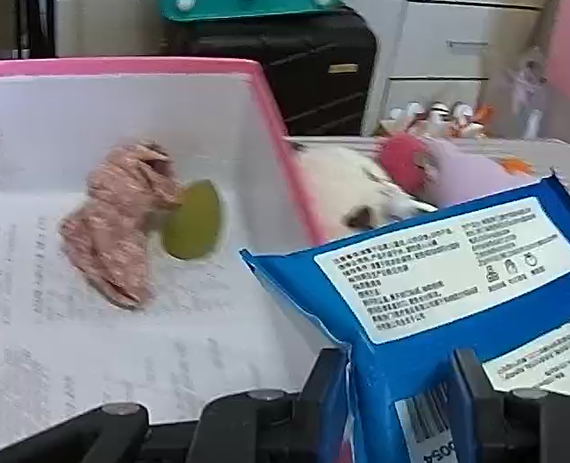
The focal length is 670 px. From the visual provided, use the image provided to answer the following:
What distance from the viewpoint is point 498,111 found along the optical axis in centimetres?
138.2

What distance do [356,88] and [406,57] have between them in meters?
0.301

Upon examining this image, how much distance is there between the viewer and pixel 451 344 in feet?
0.537

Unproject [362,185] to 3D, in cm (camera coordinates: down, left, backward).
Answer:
(-2.8, -4.7, -40.2)

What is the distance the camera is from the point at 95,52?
1.133 m

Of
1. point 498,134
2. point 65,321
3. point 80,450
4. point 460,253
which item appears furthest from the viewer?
point 498,134

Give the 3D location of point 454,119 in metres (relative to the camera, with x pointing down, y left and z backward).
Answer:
(-0.245, -0.367, -1.405)

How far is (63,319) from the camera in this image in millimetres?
365

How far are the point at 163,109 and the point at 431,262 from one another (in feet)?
0.926

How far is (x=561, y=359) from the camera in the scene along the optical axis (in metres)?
0.170

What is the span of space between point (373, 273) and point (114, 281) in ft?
0.767

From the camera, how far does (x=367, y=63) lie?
1.057 metres

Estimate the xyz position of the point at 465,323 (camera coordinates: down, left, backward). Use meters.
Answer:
(0.024, -0.047, -0.168)

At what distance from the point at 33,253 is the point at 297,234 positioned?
182mm

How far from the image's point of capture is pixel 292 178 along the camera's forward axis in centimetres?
33.4

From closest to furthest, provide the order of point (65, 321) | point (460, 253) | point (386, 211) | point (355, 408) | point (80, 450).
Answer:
point (80, 450), point (355, 408), point (460, 253), point (65, 321), point (386, 211)

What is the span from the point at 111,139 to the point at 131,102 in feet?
0.097

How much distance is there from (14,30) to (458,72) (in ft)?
3.146

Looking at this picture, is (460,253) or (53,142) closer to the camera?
(460,253)

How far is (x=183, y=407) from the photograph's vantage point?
0.331 metres

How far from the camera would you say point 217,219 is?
410 millimetres

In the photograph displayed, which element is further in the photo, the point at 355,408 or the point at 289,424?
the point at 355,408

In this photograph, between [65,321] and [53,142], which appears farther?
[53,142]
